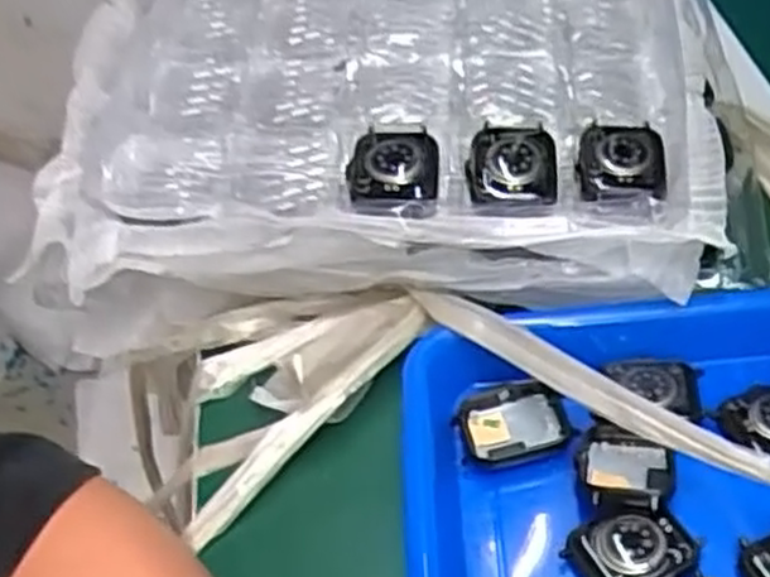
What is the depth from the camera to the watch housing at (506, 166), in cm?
41.2
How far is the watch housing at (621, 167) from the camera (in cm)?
41.4
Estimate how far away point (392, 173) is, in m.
0.400
